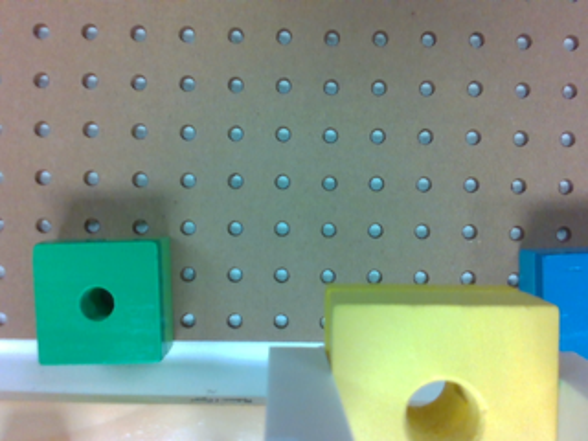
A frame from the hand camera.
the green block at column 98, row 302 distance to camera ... 29 centimetres.
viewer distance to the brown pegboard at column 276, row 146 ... 30 centimetres.
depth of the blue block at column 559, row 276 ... 28 centimetres.
